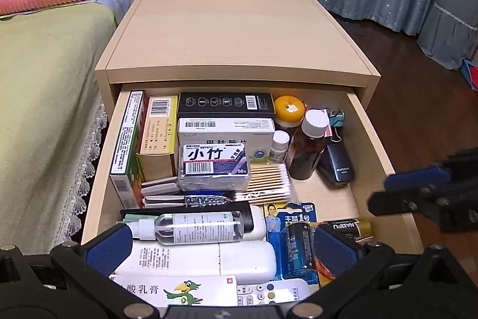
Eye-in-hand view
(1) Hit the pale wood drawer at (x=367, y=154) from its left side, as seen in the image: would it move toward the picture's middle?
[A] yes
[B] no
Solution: B
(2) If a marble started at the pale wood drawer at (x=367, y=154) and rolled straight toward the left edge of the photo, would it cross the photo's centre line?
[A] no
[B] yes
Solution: B
